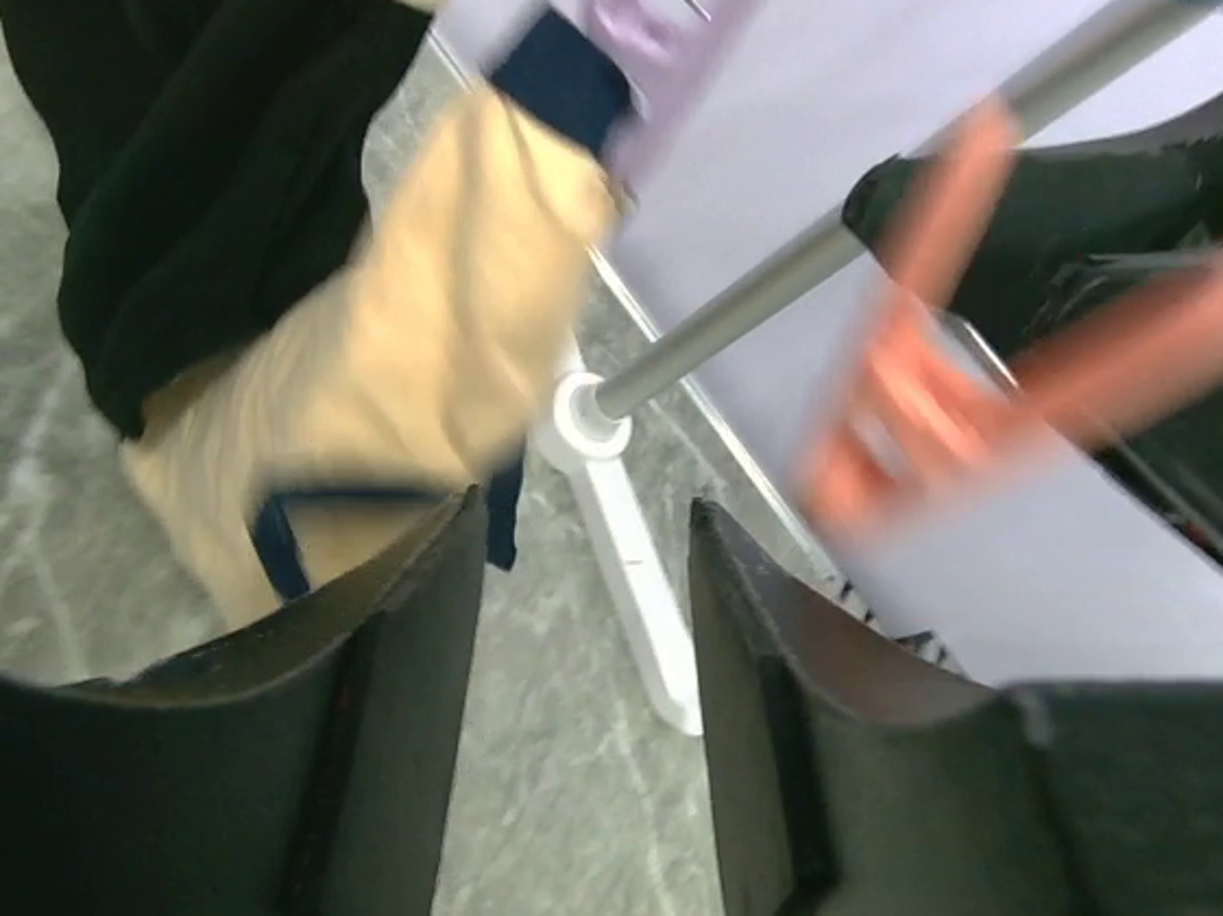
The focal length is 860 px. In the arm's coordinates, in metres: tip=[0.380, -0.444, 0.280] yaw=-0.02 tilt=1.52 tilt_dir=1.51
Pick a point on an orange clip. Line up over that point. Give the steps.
Orange clip: at (1193, 341)
Spot straight below the gripper: (164, 772)
Gap right in the picture ≈ 0.023 m
Gap up in the picture ≈ -0.007 m, ignoring height (the point only appears above the landing spot because of the viewpoint)
Picture right, in the arm's axes = (cos(yaw), sin(yaw)) = (cos(-0.02), sin(-0.02)) = (1.000, -0.020)
Picture up, in the arm's axes = (-sin(yaw), cos(yaw)) = (0.020, 1.000)
Move = gap right · picture right + gap up · picture up = 0.023 · (1.000, -0.020) + (-0.007) · (0.020, 1.000) = (0.023, -0.007) m
Target = tip + move = (0.380, -0.444) + (0.023, -0.007) = (0.403, -0.451) m
Length of the move = √(0.023² + (-0.007)²) = 0.024 m
Already lined up (within 0.02 m)? 0.024 ≥ 0.02, so no
